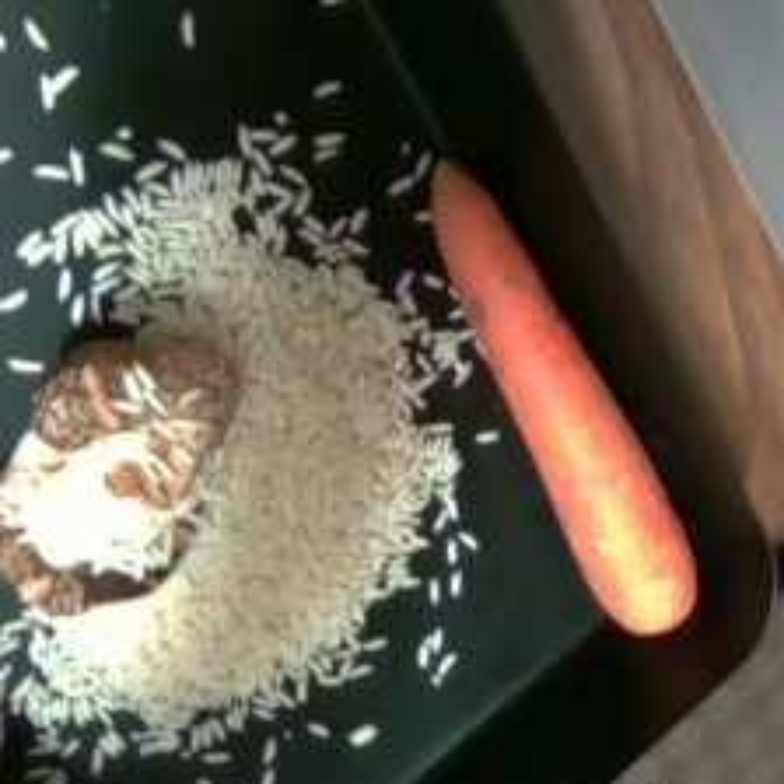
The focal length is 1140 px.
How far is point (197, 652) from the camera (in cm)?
27.3
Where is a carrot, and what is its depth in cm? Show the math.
Pixel: (600, 481)
Opposite edges: (453, 164), (668, 628)
Span in the image = sqrt((668 - 453)^2 + (628 - 164)^2) = 511 px
Real span: about 13.2 cm
Depth = focal length * real span / span in the image = 1140 * 13.2 / 511 = 29.4 cm
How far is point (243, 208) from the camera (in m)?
0.249
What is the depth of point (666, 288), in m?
0.310
